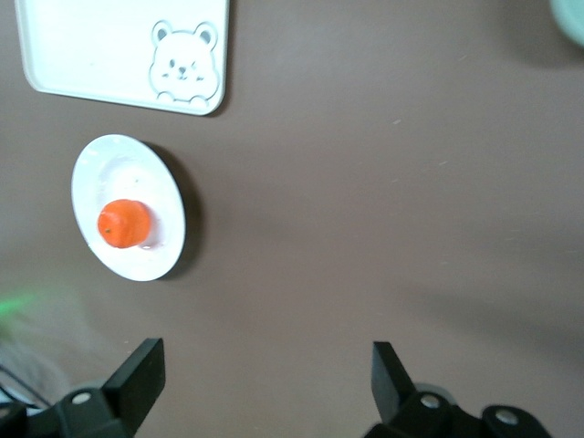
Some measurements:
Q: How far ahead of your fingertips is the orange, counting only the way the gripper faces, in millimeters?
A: 351
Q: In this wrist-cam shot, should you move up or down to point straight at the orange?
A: up
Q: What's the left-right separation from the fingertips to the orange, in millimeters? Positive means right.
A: -231
